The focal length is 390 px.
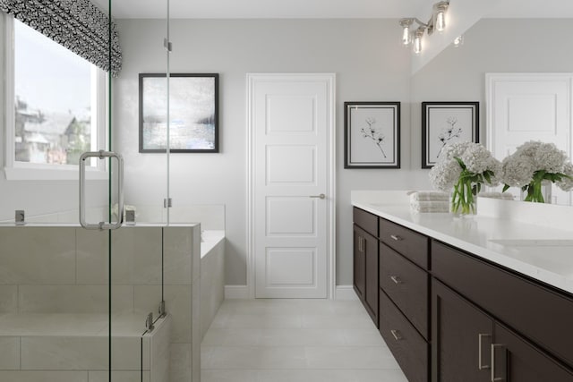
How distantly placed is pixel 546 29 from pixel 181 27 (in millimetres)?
2859

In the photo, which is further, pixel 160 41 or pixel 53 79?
pixel 160 41

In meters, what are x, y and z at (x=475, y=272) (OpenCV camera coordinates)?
(0.57, 0.24, 1.17)

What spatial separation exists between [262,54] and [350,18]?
0.84 m

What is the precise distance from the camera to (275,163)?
3.49 metres

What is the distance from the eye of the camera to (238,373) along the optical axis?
2156 millimetres

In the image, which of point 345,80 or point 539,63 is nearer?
point 539,63

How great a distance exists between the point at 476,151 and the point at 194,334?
1.73 m

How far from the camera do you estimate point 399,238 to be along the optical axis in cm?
201

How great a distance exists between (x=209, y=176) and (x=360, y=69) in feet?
5.41

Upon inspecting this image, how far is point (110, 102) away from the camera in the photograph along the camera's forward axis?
4.53ft

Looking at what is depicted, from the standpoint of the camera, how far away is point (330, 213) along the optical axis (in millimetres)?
3510

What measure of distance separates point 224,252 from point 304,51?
194 cm

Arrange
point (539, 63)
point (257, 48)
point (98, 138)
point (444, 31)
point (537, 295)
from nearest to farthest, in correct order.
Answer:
point (537, 295)
point (98, 138)
point (539, 63)
point (444, 31)
point (257, 48)

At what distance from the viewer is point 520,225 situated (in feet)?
5.76

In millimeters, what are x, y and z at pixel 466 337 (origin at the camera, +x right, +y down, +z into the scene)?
(568, 462, 1229)

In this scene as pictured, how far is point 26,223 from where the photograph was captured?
4.29 feet

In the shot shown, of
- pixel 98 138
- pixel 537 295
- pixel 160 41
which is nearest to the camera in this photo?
pixel 537 295

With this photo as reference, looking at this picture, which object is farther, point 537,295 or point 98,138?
point 98,138

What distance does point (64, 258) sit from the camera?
1375 mm

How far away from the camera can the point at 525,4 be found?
1.75 meters

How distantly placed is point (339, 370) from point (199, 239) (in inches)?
42.7

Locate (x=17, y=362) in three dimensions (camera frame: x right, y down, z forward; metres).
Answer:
(-0.90, 0.58, 1.31)
